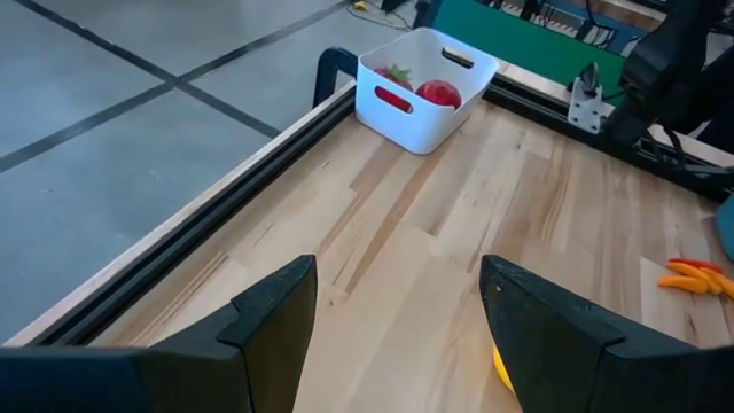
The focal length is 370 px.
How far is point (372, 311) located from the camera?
0.327m

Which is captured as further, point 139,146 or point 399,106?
point 139,146

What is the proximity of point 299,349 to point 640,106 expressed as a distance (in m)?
0.624

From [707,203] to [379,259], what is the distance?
20.51 inches

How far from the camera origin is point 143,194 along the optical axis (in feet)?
4.689

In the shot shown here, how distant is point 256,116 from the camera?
6.117 feet

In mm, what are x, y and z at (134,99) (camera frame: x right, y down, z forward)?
(-1145, -539, 1797)

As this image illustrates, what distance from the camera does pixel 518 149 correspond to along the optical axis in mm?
543

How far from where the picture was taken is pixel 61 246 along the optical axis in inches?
48.61

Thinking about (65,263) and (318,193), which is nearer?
(318,193)

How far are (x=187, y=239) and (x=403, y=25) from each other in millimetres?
3105

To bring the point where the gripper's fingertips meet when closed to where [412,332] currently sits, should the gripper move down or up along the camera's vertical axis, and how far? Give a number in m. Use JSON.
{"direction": "down", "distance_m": 0.087}

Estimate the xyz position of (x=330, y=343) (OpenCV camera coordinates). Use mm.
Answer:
(-31, 109, 301)

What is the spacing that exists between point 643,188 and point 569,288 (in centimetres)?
26.7

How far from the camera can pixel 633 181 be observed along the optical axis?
1.786ft

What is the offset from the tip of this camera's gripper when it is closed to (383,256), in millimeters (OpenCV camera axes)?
(4, 27, 260)

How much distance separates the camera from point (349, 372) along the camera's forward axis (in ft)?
0.947

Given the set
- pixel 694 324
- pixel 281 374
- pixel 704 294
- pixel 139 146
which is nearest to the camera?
pixel 281 374

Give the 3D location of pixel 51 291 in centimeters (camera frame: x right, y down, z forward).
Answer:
(-98.1, 25.4, 113.2)

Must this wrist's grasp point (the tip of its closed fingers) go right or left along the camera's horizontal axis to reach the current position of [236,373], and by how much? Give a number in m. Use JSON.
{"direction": "left", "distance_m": 0.030}

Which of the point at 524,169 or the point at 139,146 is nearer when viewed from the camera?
the point at 524,169

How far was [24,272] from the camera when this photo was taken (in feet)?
3.802

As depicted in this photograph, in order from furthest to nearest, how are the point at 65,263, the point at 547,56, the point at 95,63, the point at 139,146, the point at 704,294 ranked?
the point at 95,63
the point at 139,146
the point at 547,56
the point at 65,263
the point at 704,294

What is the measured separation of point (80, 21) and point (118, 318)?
2695mm

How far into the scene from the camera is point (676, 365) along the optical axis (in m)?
0.047

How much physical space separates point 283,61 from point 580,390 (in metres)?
2.481

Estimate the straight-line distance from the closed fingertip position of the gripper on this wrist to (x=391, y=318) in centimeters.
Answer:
23.0
